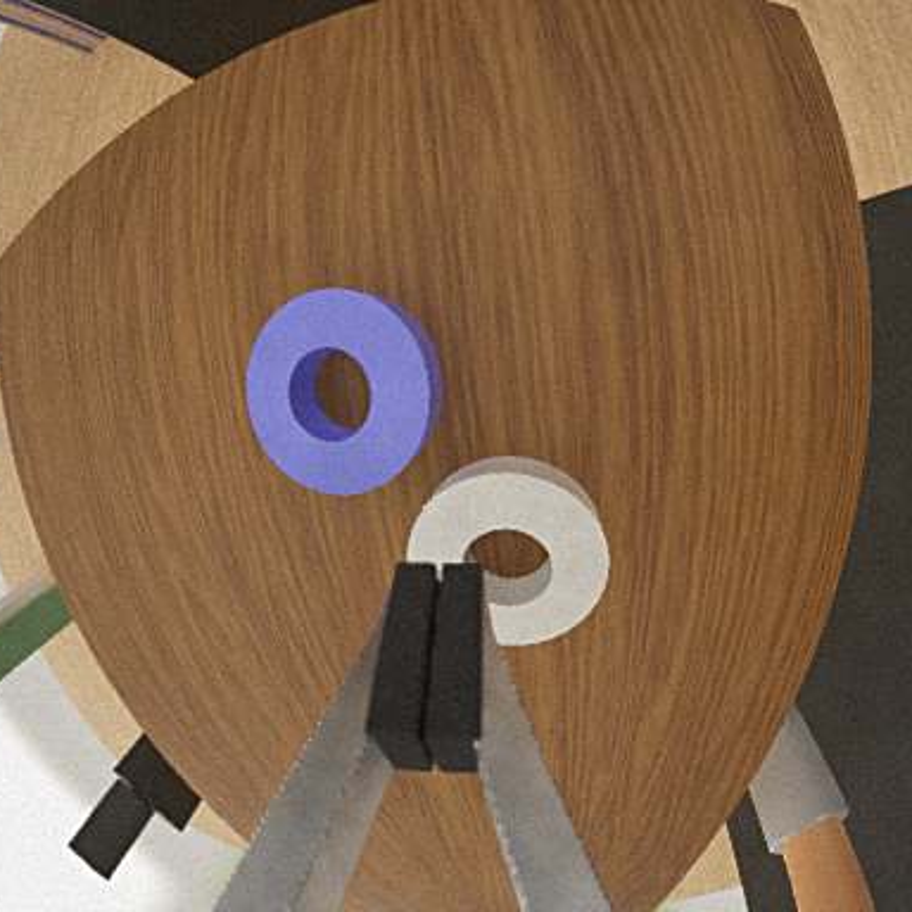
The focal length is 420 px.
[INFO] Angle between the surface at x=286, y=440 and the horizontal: 0°
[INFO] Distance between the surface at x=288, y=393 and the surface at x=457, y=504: 7.0 centimetres
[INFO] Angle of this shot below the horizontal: 70°
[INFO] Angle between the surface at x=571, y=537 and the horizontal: 0°
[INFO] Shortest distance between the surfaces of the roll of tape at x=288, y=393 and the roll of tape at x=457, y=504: 1.4 centimetres
